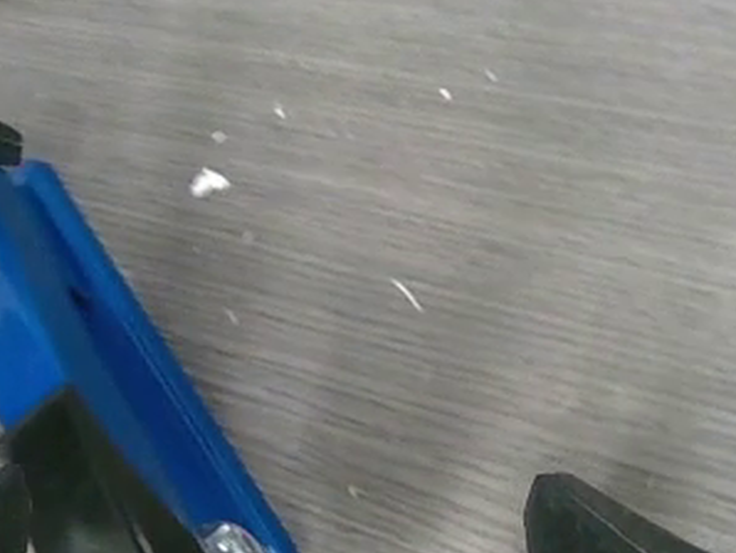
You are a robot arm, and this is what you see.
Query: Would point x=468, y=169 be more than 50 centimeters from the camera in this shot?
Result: no
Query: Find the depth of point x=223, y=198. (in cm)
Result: 26.5 centimeters
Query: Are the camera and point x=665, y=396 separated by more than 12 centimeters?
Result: yes
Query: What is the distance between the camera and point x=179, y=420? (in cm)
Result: 25.0 centimeters
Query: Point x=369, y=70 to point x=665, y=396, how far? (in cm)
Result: 10.9 centimeters
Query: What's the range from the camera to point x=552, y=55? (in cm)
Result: 24.2 centimeters
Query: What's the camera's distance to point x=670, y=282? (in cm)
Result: 22.7 centimeters
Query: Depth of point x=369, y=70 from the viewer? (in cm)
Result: 25.6 centimeters
